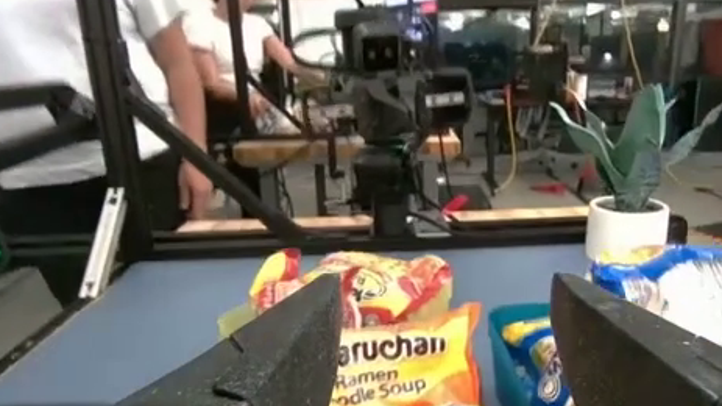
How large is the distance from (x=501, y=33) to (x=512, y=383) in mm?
3912

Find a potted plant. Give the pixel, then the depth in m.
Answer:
(630,185), 0.587 m

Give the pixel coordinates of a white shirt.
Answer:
[42,30]

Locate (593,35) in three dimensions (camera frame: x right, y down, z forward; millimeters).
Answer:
(1881, -1357, 3955)

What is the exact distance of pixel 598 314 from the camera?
80mm

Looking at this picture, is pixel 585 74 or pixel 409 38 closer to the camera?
pixel 409 38

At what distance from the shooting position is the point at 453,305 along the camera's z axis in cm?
55.2

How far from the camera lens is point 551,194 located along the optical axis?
3.557 m

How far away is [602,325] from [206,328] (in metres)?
0.515

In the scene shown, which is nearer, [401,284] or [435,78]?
[401,284]

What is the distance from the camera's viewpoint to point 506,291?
1.898ft

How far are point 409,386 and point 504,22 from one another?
3.992 m

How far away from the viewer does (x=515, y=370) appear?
13.19 inches

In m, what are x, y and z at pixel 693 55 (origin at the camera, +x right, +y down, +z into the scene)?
(2.810, -1.251, 4.038)

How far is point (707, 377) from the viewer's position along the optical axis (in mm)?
58

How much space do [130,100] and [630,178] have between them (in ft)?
2.069

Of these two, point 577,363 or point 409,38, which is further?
point 409,38

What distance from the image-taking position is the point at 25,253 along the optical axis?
2.476ft

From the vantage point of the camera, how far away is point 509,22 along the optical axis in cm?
383.0
